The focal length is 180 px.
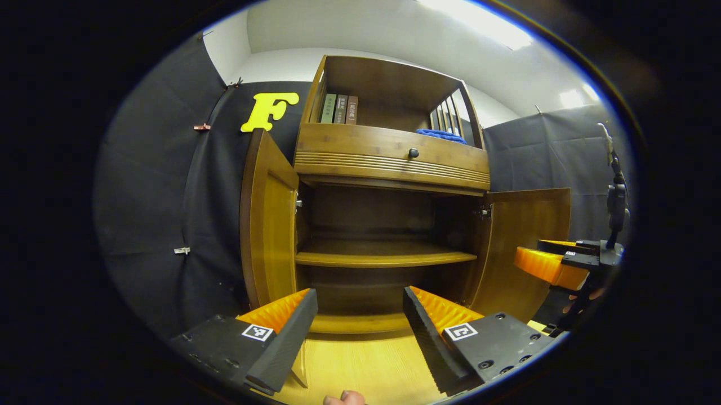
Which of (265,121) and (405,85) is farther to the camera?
(265,121)

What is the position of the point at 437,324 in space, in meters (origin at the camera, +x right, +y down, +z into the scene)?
(0.045, 0.078, 0.074)

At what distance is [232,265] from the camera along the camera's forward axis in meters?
0.64

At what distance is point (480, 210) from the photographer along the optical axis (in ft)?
1.45

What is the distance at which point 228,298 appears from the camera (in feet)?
1.98

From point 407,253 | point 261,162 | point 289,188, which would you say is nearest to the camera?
point 261,162

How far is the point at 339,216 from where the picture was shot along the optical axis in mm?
739

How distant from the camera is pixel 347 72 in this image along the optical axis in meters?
0.52

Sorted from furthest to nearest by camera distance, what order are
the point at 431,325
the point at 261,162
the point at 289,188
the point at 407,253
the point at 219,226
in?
the point at 219,226 > the point at 407,253 > the point at 289,188 > the point at 261,162 > the point at 431,325

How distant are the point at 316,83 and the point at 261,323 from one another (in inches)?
24.94

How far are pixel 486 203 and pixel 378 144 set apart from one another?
350 mm

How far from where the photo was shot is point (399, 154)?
0.41 m

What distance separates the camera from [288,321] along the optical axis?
0.08 m

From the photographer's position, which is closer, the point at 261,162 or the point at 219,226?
the point at 261,162

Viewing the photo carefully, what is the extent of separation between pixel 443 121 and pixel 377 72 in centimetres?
41.3

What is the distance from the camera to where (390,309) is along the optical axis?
0.60 meters

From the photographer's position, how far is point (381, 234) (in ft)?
2.48

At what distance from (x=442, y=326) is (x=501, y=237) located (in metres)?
0.42

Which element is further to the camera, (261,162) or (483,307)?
(483,307)

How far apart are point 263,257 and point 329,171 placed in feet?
0.91

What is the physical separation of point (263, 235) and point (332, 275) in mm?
675

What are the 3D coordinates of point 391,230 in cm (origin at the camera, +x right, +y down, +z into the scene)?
(13.9, 12.6, 76.4)

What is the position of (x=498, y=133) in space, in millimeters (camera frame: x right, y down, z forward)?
(942, -554, 859)
